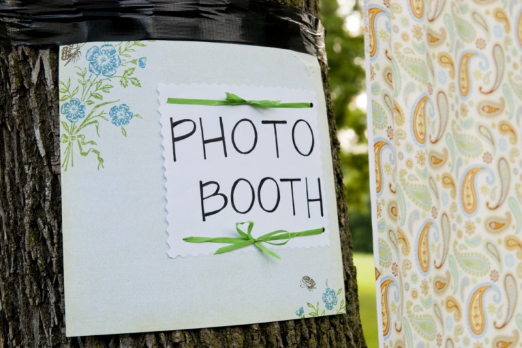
Q1. Can you estimate how long the green ribbon bow at (239,101) is? Roughly is fine.
A1. 0.16 m

Q2. How wide should I open the fingers to get around the white paper square at (138,194)? Roughly is fine.
A2. 0.30 m

Q3. What's the depth of the white paper square at (138,194) in this frame? Roughly is fine.
A3. 0.95 m

